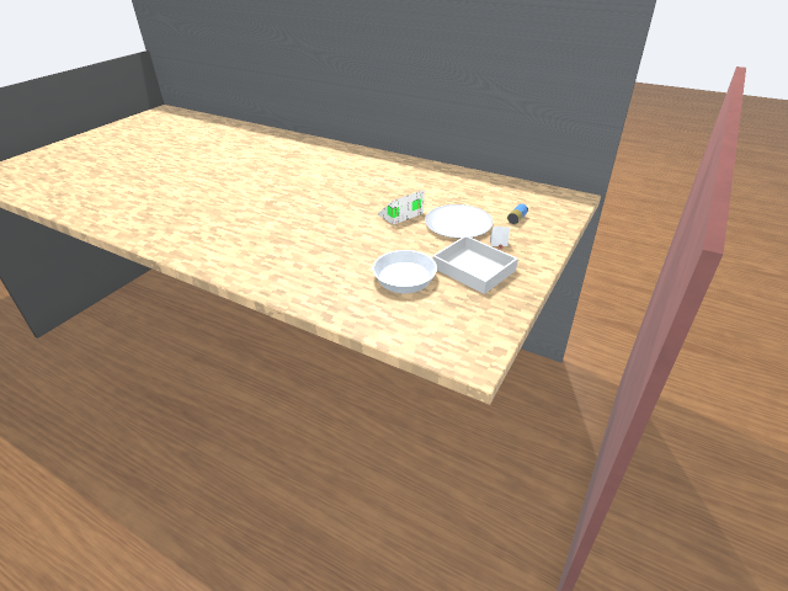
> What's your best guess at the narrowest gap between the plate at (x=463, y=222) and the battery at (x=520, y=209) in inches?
1.5
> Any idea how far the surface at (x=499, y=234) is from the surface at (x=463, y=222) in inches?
5.4
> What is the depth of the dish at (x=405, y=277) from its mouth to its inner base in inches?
0.9
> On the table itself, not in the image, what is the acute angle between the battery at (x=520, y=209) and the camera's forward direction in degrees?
35
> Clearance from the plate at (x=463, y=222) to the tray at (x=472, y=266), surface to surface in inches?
0.9
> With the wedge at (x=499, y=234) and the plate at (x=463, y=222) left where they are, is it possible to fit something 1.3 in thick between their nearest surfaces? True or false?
false
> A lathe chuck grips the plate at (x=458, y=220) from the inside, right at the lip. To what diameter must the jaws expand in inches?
6.8
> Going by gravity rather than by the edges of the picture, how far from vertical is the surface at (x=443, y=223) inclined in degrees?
90
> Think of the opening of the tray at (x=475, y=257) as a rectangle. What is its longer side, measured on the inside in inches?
5.5
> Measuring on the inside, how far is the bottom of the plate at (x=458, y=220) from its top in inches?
0.4
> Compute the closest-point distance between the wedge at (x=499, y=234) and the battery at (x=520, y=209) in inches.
3.0
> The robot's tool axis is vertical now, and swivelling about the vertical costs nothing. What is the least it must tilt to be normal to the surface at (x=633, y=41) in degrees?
90
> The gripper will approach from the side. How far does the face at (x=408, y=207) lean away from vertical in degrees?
0
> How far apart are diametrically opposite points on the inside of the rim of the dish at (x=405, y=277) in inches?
5.3
